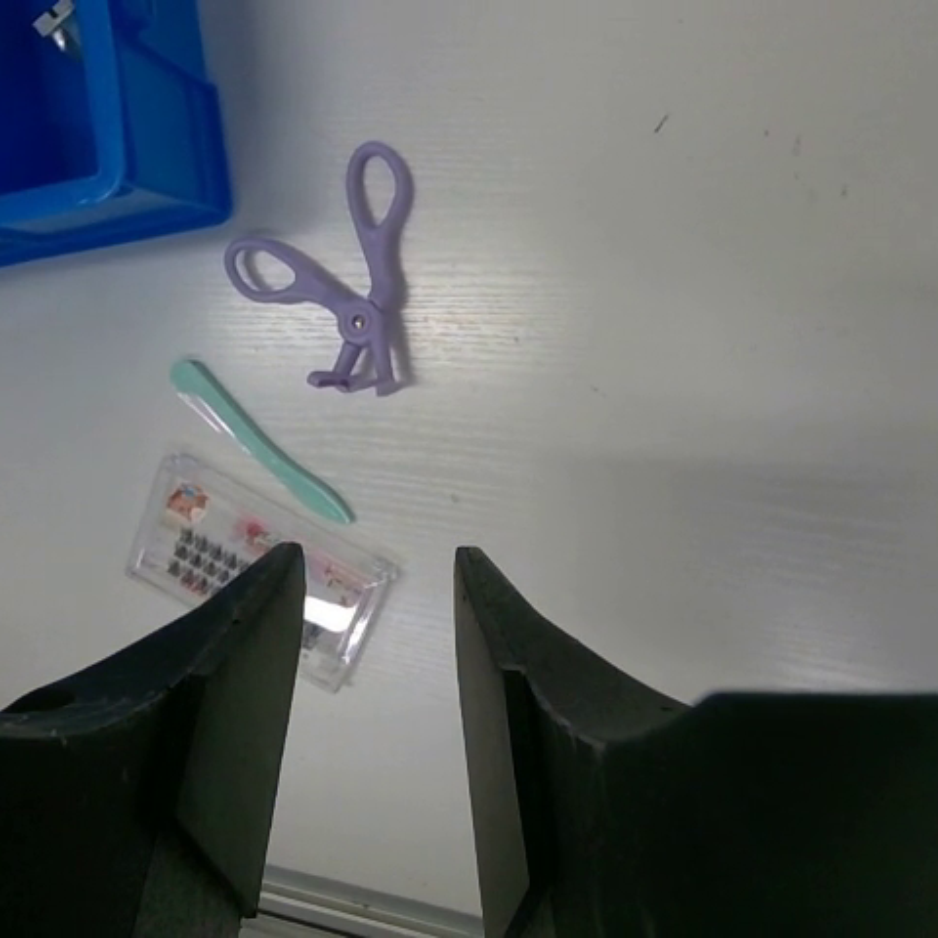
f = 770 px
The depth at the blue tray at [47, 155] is 33.3 centimetres.
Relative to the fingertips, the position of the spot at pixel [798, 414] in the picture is higher.
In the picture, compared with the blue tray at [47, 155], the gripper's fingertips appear lower.
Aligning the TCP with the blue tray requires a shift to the left.
